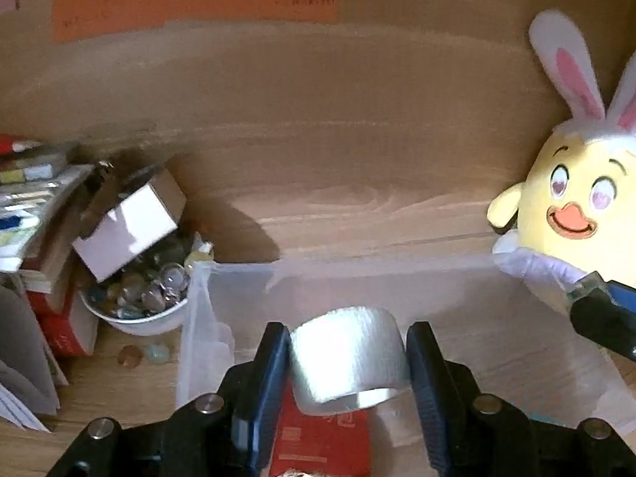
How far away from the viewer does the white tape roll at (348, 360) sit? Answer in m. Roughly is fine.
Around 0.10 m.
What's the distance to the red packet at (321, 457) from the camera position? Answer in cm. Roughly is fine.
It's 18 cm away.
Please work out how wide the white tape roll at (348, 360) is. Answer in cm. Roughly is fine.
Roughly 3 cm.
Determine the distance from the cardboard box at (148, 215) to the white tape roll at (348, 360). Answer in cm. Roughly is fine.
My estimate is 17 cm.
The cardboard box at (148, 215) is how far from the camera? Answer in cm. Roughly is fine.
It's about 21 cm away.
